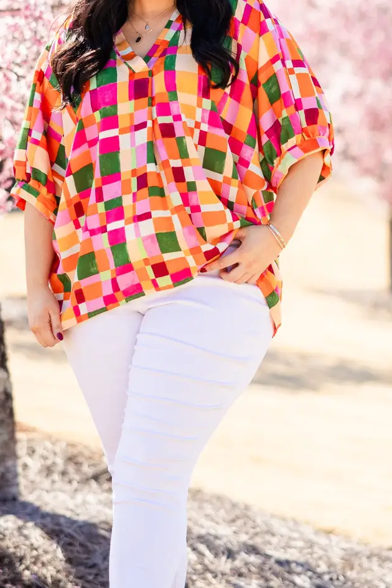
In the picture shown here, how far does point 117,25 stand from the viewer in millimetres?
2622

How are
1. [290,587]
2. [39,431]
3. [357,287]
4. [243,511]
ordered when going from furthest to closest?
1. [357,287]
2. [39,431]
3. [243,511]
4. [290,587]

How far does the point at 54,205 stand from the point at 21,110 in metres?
1.67

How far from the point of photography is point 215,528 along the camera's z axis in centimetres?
449

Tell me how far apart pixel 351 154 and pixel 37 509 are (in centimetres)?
1309

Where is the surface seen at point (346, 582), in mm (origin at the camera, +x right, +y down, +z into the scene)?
(575, 1104, 4153)

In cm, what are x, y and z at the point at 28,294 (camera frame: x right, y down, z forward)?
(-42, 0, 268)

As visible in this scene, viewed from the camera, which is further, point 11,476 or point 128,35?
point 11,476

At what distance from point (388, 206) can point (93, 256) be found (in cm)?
1502

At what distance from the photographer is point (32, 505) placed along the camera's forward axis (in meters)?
4.57

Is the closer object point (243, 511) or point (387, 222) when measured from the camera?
point (243, 511)

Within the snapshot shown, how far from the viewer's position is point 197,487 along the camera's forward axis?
5522mm

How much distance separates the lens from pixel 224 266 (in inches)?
96.9

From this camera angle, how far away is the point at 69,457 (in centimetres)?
558

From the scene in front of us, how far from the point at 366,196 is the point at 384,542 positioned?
1360 cm

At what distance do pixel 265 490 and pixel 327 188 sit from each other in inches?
715

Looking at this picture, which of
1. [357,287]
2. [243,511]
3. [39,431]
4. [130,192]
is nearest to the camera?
[130,192]

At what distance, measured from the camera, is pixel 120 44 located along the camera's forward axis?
2599 mm

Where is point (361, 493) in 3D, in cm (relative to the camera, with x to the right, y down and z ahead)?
(90, 109, 593)

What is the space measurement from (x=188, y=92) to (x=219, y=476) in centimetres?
388

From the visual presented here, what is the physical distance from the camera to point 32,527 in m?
4.13

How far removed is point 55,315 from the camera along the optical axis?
2.63m

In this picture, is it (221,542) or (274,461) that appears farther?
(274,461)
